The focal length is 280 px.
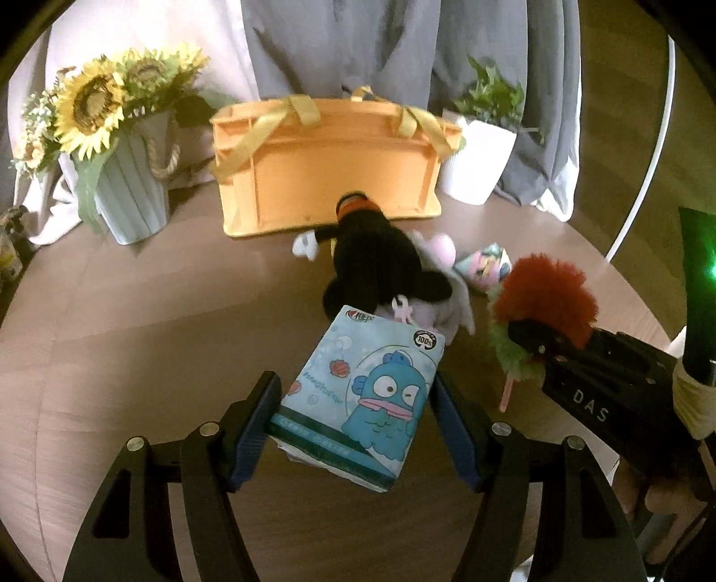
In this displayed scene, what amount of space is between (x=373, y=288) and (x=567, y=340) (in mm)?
129

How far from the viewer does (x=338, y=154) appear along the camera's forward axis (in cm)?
26.2

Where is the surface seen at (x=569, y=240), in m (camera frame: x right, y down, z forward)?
(0.451, -0.134, 0.436)

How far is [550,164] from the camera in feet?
1.35

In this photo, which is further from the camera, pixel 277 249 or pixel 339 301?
pixel 277 249

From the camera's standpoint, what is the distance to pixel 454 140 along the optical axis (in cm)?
28.1

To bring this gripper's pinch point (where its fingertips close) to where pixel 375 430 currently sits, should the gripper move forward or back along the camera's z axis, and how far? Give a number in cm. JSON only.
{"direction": "back", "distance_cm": 4.1}

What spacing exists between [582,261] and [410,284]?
0.44 meters

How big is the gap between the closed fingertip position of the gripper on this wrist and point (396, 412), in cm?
4.0

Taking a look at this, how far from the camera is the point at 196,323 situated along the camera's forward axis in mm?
210

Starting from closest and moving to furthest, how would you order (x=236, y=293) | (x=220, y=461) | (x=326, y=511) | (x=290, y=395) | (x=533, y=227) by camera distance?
(x=220, y=461) → (x=290, y=395) → (x=326, y=511) → (x=236, y=293) → (x=533, y=227)

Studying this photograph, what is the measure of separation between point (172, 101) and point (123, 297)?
25.9cm

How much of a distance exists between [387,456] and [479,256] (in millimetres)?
233

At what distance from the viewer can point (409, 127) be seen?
244 mm

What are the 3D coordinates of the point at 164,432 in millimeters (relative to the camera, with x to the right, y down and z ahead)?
(-133, 89, 143)

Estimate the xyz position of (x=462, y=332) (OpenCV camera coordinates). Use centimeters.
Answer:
(9.6, 2.5, 23.3)

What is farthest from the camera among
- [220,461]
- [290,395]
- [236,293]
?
[236,293]

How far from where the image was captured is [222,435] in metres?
0.07

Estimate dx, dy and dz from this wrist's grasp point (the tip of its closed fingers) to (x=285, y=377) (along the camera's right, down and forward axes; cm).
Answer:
(-4.9, 1.8, 5.8)

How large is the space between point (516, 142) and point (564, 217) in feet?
0.71

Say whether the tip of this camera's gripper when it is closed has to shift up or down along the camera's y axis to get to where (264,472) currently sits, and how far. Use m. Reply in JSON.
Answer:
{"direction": "down", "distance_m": 0.069}

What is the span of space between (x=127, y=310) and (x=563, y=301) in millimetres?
368

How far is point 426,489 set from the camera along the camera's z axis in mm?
141

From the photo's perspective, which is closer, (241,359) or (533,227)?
(241,359)

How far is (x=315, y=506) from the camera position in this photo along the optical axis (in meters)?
0.13

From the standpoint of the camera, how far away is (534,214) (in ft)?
1.60

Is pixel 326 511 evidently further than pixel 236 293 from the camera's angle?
No
